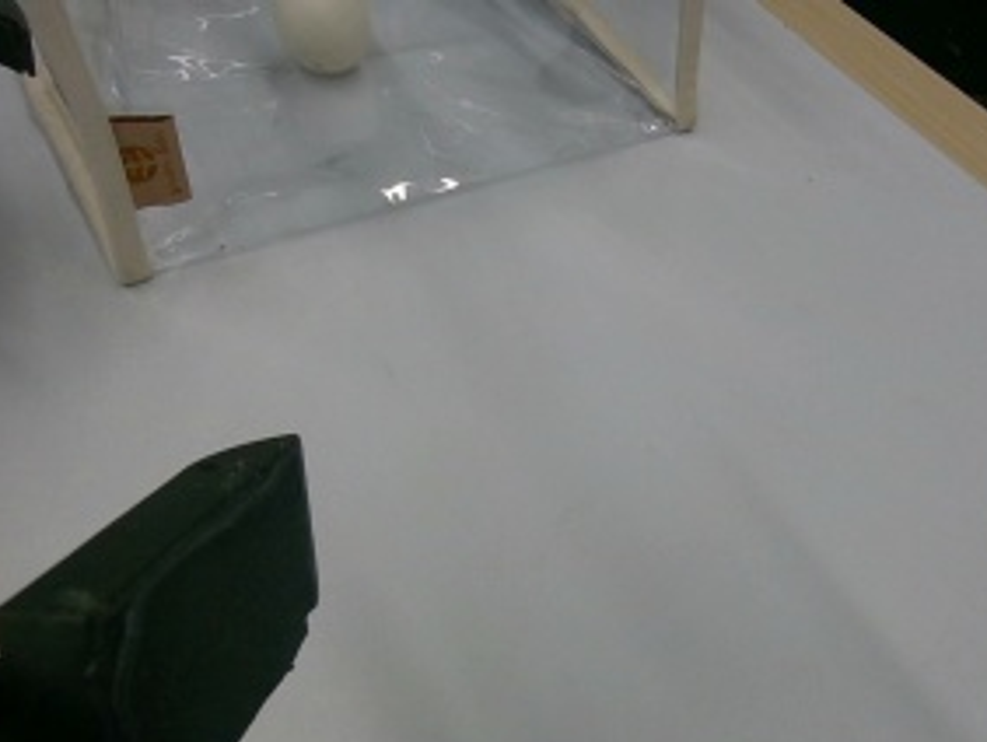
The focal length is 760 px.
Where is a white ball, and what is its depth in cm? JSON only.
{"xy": [337, 43], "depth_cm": 32.9}
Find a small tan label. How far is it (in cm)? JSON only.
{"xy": [148, 138], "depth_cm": 22.9}
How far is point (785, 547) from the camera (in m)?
0.235
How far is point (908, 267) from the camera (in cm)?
32.2
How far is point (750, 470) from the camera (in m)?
0.250
